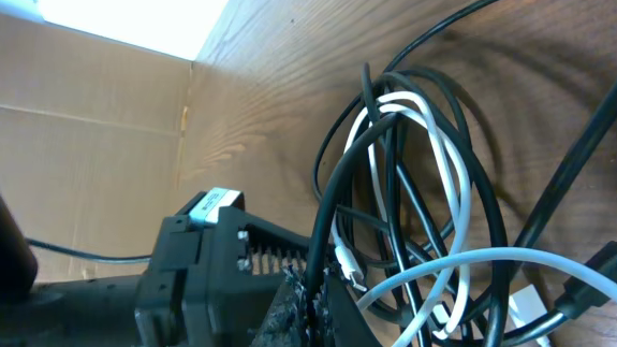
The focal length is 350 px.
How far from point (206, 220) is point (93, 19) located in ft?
2.860

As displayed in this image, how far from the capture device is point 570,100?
0.143 m

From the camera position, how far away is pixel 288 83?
388mm

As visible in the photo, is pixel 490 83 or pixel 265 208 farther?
pixel 265 208

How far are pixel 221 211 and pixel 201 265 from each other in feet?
0.124

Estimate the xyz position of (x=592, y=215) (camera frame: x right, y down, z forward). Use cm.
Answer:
(10.7, 1.6, 13.1)

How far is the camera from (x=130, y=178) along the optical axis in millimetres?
867

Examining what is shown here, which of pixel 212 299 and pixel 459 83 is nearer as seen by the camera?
pixel 212 299

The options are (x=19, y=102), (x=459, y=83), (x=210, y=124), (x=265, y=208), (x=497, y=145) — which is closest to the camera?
(x=497, y=145)

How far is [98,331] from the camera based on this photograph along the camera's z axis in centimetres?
14.2

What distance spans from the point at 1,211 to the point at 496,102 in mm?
221

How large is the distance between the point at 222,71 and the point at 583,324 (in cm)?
64.4

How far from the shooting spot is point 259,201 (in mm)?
415

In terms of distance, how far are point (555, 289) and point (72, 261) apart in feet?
3.049

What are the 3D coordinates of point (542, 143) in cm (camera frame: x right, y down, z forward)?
(10.0, -1.3, 15.0)

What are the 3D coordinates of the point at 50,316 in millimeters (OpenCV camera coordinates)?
(-108, 60, 143)

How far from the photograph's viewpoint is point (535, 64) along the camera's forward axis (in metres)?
0.156

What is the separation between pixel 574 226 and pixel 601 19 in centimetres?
8.1

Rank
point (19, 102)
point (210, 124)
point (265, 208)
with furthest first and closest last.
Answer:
point (19, 102) → point (210, 124) → point (265, 208)

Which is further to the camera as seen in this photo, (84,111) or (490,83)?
(84,111)

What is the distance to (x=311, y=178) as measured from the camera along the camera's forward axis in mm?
300

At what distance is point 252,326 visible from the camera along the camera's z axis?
13.1 centimetres

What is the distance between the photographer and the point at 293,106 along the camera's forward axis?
0.368 meters
